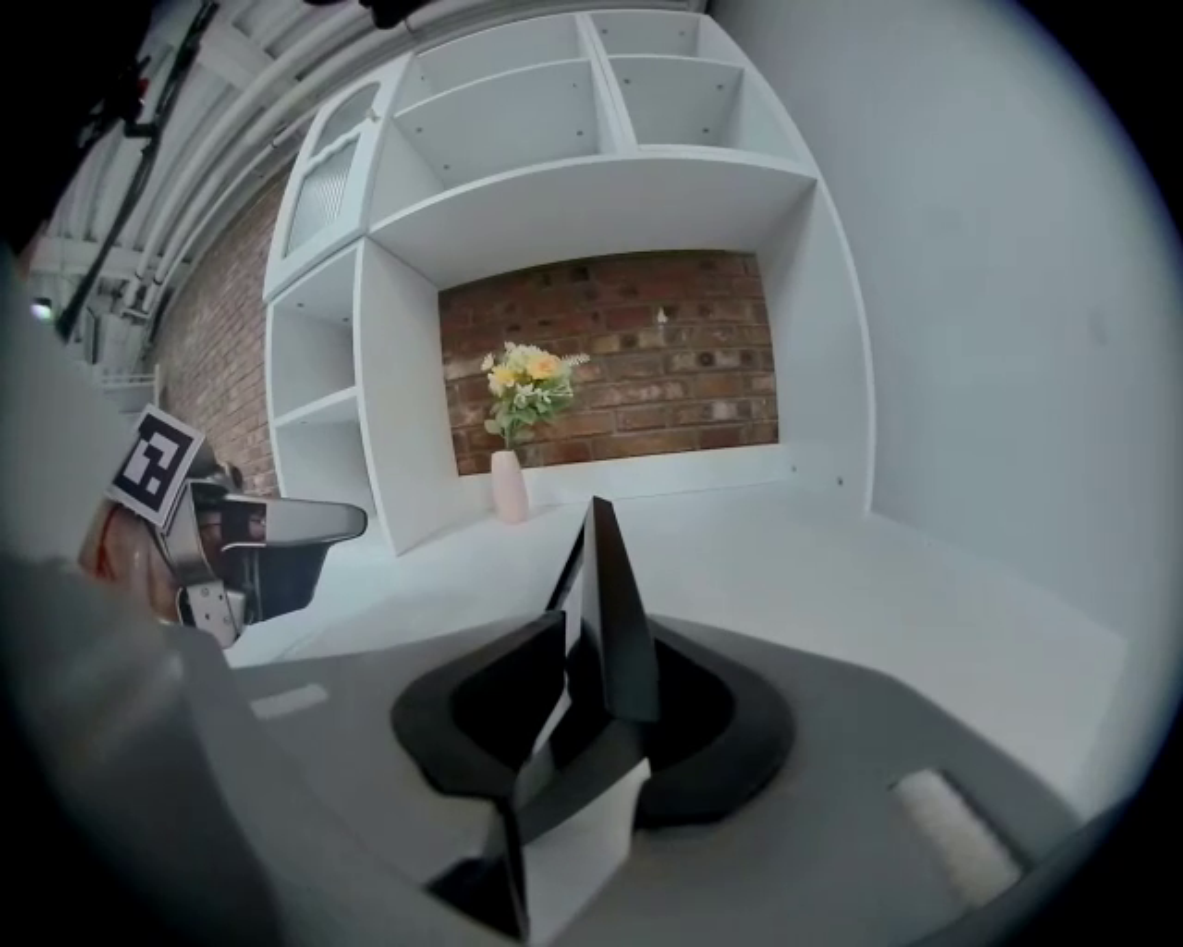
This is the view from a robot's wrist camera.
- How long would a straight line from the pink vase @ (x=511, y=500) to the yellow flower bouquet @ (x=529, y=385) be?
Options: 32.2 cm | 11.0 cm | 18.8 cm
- 18.8 cm
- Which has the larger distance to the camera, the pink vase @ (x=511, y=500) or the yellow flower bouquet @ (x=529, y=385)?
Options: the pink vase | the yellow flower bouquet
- the pink vase
